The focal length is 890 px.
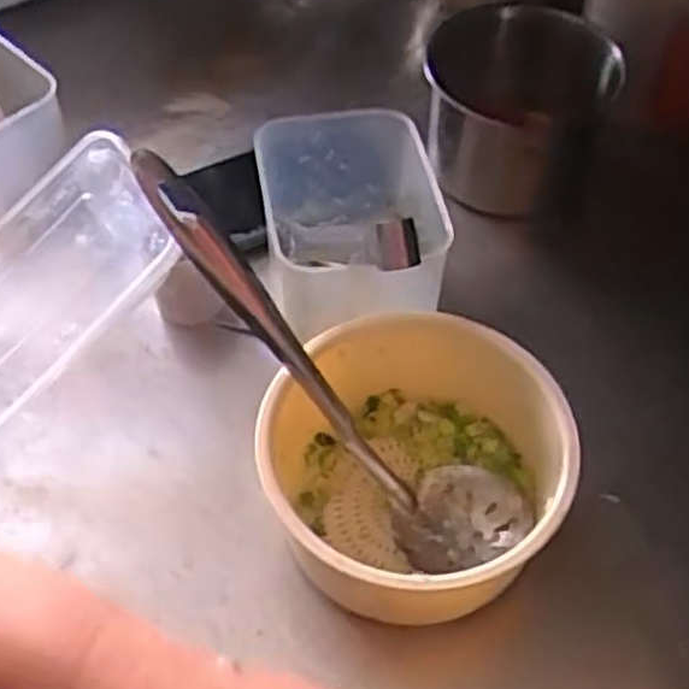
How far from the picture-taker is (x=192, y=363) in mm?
523

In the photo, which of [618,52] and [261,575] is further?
[618,52]

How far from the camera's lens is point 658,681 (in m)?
0.41

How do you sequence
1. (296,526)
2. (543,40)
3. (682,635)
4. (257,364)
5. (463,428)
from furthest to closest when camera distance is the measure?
(543,40) > (257,364) > (463,428) > (682,635) > (296,526)

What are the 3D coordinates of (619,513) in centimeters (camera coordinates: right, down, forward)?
(14.2, 8.7, 45.4)

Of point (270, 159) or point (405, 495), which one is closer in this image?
point (405, 495)

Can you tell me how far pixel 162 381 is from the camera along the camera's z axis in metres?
0.51

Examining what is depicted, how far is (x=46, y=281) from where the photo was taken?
0.49m

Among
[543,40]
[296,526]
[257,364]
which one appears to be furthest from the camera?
[543,40]

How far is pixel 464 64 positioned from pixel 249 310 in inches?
10.73

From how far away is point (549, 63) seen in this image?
59.6 cm

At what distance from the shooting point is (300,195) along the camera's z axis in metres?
0.55

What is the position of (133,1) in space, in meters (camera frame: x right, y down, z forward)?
(-0.169, -0.273, 0.724)

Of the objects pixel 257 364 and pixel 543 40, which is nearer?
pixel 257 364

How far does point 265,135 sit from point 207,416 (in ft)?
0.54

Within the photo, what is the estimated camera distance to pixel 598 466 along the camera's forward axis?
0.47 metres

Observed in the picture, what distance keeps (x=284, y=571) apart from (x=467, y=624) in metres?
0.09

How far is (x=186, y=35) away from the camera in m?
0.73

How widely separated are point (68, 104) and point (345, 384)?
0.39m

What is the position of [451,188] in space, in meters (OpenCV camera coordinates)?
(0.068, -0.099, 0.571)

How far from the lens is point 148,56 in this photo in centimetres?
72.9

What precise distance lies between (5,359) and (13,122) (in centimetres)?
13.0

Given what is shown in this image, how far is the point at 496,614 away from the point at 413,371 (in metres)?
0.13
